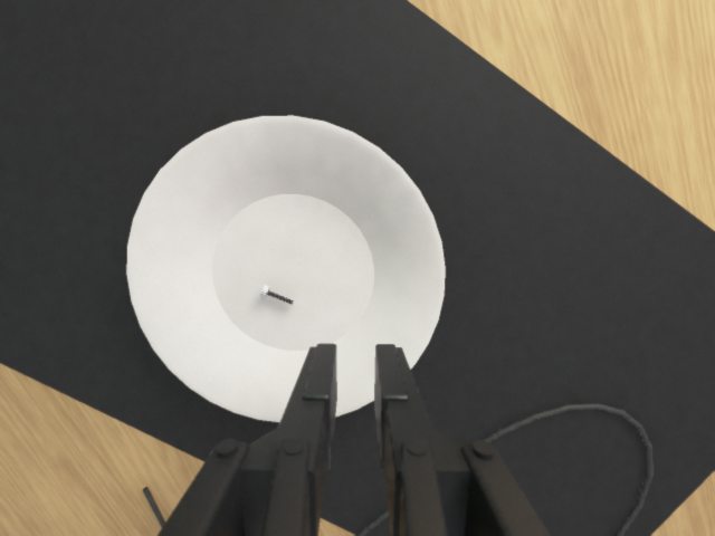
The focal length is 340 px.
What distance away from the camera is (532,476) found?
223mm

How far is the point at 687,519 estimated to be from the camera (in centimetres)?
23.4

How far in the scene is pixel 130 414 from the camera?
0.677 feet

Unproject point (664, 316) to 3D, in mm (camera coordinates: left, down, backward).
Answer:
(-181, 29, -200)

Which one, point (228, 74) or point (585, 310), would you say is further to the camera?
point (585, 310)

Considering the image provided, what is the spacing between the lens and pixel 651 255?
192 millimetres

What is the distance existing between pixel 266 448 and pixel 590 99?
213mm

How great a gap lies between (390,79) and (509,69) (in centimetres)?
6.0

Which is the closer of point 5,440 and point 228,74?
point 228,74

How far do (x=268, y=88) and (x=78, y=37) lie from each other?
92 mm

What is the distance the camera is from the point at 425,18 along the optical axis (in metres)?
0.163

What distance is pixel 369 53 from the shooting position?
0.545 feet

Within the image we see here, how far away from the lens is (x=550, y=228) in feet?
0.614

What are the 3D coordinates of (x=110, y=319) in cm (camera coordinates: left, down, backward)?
(14.1, 3.0, -19.3)

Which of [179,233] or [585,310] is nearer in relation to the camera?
[179,233]

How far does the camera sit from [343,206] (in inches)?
6.95

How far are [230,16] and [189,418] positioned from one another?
0.222 metres

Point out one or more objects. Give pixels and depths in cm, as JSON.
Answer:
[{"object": "bolt", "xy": [274, 295], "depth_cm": 18.3}, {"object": "plate", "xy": [289, 239], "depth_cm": 18.1}]
